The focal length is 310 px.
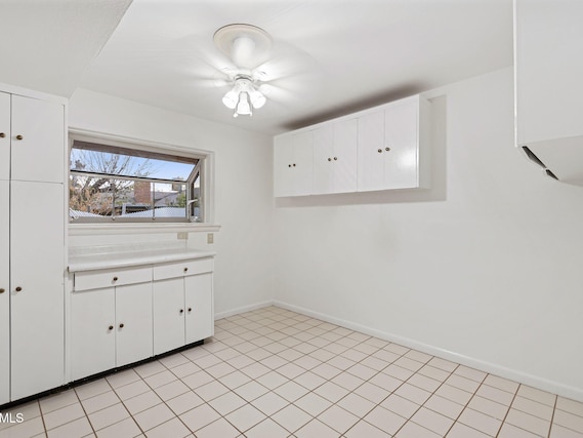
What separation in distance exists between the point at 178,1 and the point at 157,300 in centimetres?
218

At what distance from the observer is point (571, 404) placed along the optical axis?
211 centimetres

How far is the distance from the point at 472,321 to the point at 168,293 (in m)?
2.60

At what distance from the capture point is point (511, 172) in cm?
243

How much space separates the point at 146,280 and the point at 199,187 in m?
1.50

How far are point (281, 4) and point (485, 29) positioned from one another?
4.14ft

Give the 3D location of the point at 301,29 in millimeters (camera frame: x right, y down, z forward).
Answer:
(59, -1151, 1869)

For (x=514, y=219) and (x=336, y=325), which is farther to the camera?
(x=336, y=325)

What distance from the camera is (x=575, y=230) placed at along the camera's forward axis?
7.19 feet

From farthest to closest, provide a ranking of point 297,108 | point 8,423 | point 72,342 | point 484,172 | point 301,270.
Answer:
1. point 301,270
2. point 297,108
3. point 484,172
4. point 72,342
5. point 8,423

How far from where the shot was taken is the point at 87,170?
290 centimetres

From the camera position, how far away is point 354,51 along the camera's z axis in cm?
215

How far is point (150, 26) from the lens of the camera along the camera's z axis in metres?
1.81

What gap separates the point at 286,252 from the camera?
13.8 feet

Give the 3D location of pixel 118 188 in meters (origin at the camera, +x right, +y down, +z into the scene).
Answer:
(-1.78, -0.32, 3.09)

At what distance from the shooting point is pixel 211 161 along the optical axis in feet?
12.2

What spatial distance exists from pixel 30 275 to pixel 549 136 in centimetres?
275

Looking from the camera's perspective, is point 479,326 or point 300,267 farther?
point 300,267

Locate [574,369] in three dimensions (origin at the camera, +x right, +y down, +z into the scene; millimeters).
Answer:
(1934, 1033, 2184)

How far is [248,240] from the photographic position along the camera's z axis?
4062 mm

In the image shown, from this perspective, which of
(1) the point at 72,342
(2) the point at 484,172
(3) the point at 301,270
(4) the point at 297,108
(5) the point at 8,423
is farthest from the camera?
(3) the point at 301,270

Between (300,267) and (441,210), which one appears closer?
(441,210)

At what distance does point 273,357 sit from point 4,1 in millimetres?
2764
